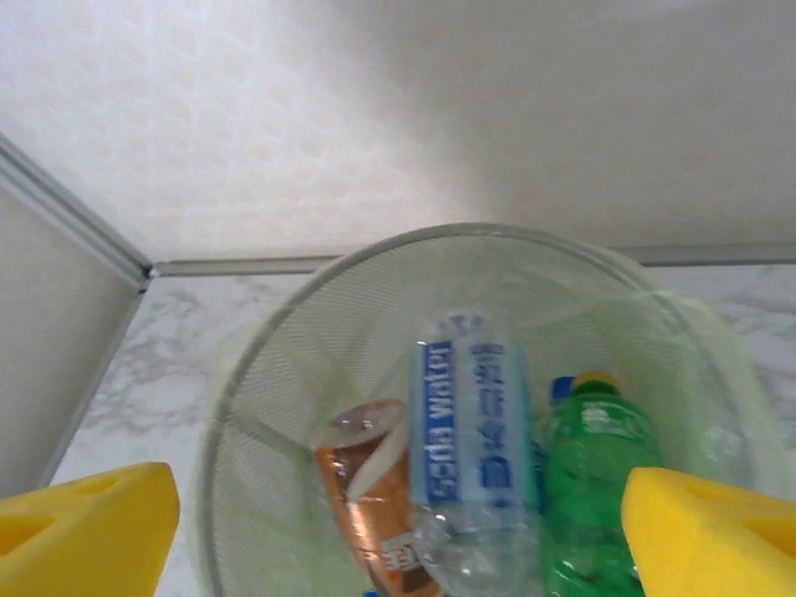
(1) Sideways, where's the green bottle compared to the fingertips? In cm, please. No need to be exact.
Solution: That's 10 cm to the right.
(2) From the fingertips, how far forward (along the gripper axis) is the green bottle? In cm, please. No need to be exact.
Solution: Approximately 12 cm.
